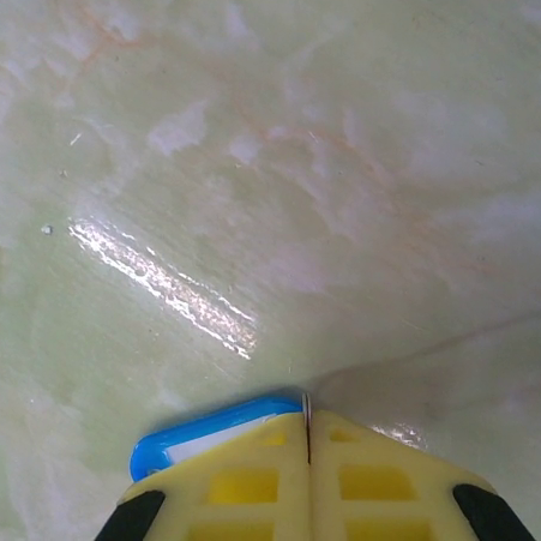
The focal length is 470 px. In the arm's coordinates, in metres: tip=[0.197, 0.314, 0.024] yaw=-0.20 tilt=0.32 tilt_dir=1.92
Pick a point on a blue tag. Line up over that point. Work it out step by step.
Blue tag: pixel (200, 436)
Where the gripper would land: (317, 405)
Gap right in the picture ≈ -0.027 m
Gap up in the picture ≈ -0.009 m
Picture right, in the arm's axes = (cos(yaw), sin(yaw)) = (cos(-0.20), sin(-0.20)) = (0.980, -0.199)
Picture up, in the arm's axes = (-sin(yaw), cos(yaw)) = (0.199, 0.980)
Move = gap right * picture right + gap up * picture up = -0.027 * (0.980, -0.199) + (-0.009) * (0.199, 0.980) = (-0.028, -0.003) m
Goal = tip + move = (0.197, 0.314) + (-0.028, -0.003) = (0.169, 0.311) m
Distance to move = sqrt((-0.028)^2 + (-0.003)^2) = 0.028 m
Lined up already (within 0.02 m)? 0.028 >= 0.02, so no
